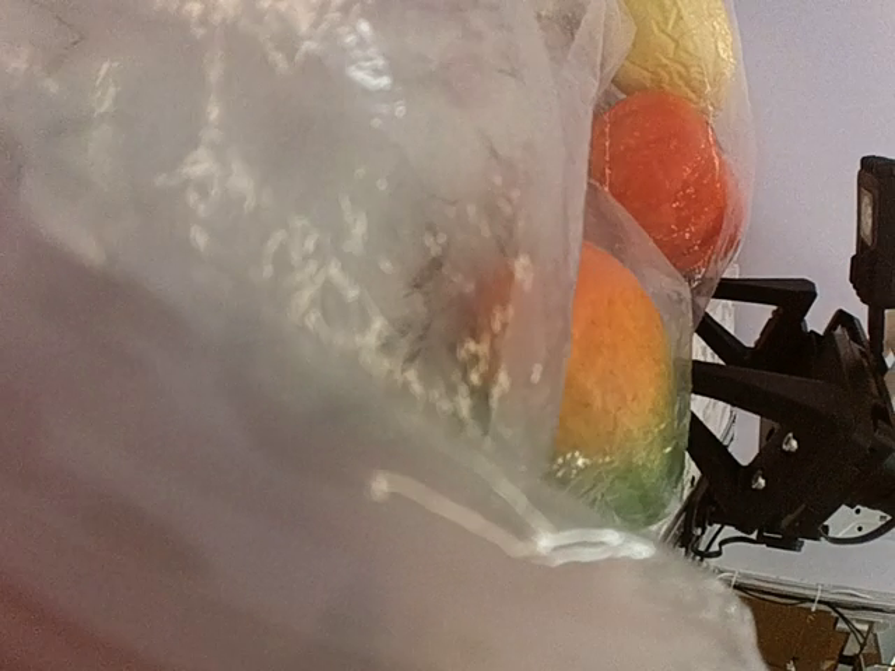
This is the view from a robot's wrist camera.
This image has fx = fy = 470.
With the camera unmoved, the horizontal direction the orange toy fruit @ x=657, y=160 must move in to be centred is left.
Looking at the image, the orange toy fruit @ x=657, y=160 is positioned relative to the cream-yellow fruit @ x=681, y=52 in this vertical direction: down.
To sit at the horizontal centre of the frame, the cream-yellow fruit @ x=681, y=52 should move left.
